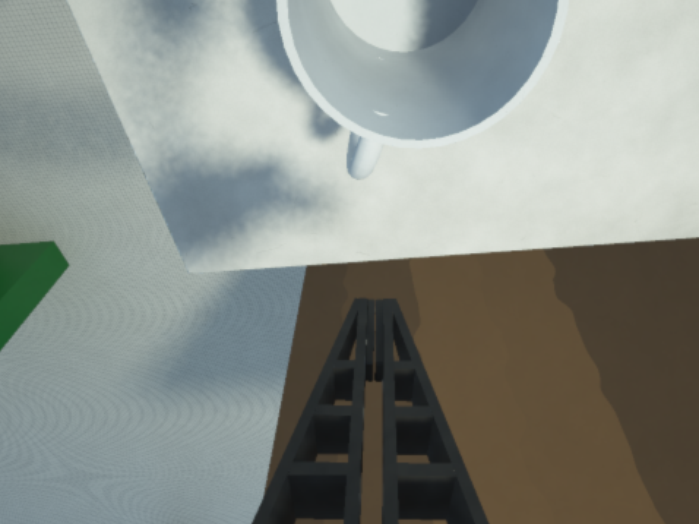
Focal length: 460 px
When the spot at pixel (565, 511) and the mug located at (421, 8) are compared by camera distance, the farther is the spot at pixel (565, 511).
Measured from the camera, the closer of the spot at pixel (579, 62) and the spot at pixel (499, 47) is the spot at pixel (499, 47).
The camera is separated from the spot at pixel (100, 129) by 110.1 cm.
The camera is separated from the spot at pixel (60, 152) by 114.6 cm.
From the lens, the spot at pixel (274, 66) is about 24.8 cm away.
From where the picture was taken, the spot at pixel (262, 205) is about 30.6 cm away.
